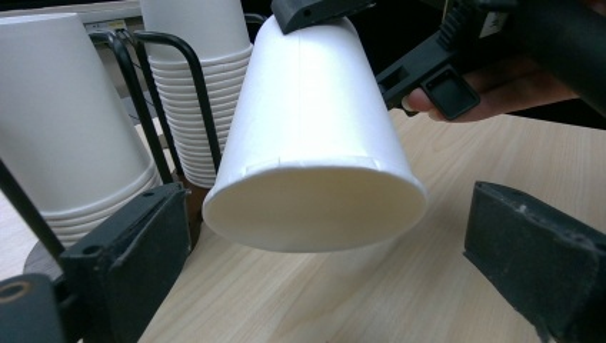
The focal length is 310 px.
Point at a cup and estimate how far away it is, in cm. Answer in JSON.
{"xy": [319, 190], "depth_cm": 9.3}
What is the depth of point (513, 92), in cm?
16.4
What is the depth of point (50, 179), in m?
0.15
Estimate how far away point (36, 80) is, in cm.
13.8
